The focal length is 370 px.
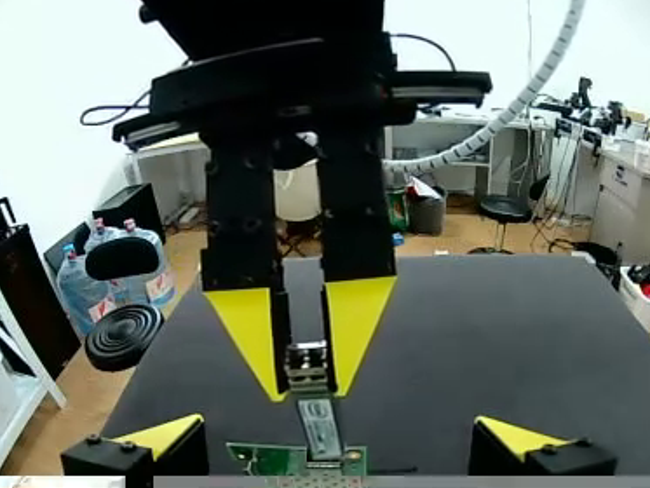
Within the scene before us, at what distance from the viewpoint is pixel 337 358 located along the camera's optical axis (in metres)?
0.117

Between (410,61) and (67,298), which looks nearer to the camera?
(67,298)

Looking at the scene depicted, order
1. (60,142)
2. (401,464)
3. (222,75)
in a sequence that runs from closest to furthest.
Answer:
(222,75) < (401,464) < (60,142)

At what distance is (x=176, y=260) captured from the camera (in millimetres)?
2378

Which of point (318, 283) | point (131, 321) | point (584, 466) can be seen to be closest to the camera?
point (584, 466)

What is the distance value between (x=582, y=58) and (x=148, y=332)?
3.391 meters

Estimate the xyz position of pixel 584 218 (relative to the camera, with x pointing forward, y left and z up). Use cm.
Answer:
(232.4, -199.8, 25.9)

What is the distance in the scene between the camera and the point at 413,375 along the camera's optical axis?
1.193ft

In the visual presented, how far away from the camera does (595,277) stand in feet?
1.584

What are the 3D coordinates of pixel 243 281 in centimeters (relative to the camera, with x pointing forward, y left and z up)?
(12.0, 2.7, -1.2)

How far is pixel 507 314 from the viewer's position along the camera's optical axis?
0.433 m

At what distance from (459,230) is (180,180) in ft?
8.000

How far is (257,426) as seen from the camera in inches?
12.60

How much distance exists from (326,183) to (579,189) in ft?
9.050

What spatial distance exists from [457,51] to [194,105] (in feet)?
9.450

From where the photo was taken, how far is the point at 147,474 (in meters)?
0.061

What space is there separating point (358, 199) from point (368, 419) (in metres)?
0.270

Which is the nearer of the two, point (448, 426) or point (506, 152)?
point (448, 426)

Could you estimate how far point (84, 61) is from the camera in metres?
1.891

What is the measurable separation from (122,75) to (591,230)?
3347 millimetres

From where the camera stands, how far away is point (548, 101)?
1.990 m

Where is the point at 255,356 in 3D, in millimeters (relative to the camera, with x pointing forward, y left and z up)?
(119, 24, -38)

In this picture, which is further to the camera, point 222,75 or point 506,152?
point 506,152
